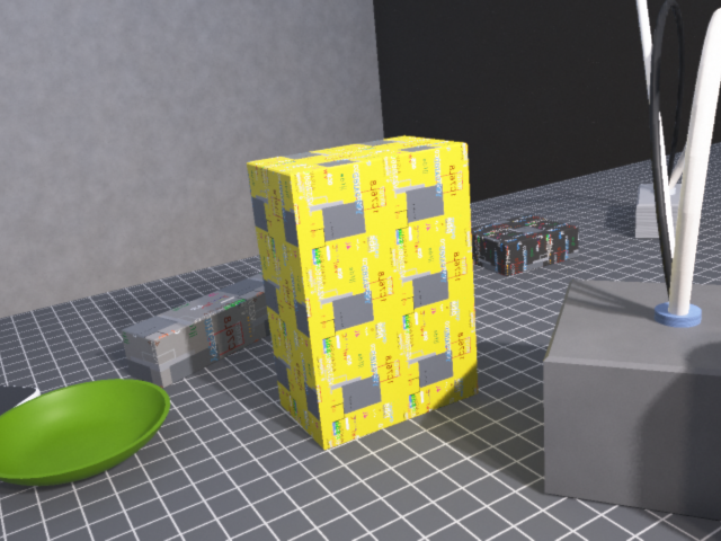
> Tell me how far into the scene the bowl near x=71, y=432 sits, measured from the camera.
431 mm
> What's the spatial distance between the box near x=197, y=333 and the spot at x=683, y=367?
331 mm
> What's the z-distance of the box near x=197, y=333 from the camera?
504 mm
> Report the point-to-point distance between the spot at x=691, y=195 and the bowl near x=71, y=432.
373 mm
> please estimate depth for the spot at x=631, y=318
347 mm
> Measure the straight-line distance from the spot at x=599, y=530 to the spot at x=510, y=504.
42 mm
